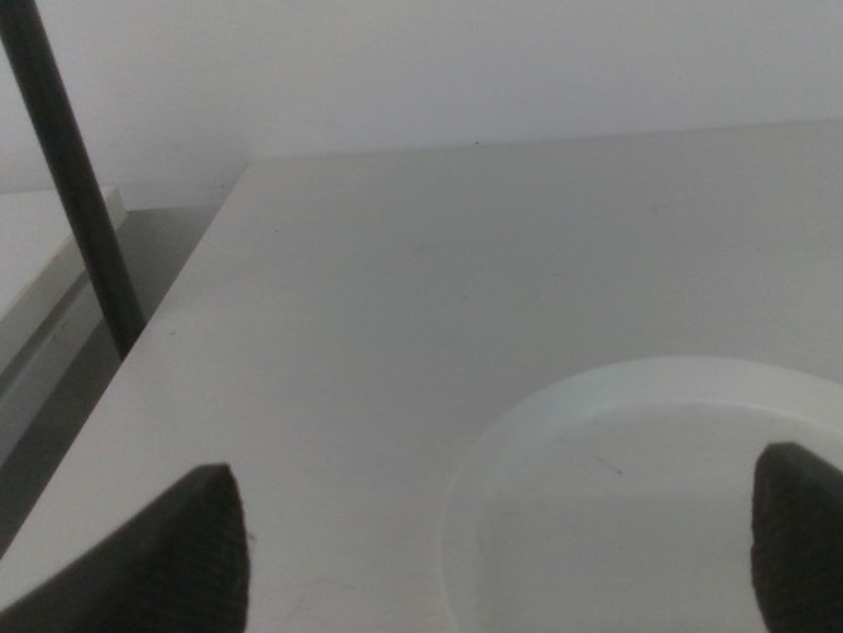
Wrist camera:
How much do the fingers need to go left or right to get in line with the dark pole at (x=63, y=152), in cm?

left 19.6

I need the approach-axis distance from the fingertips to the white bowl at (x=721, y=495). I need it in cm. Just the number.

16.2

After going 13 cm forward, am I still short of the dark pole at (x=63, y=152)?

Yes

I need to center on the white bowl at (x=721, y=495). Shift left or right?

right

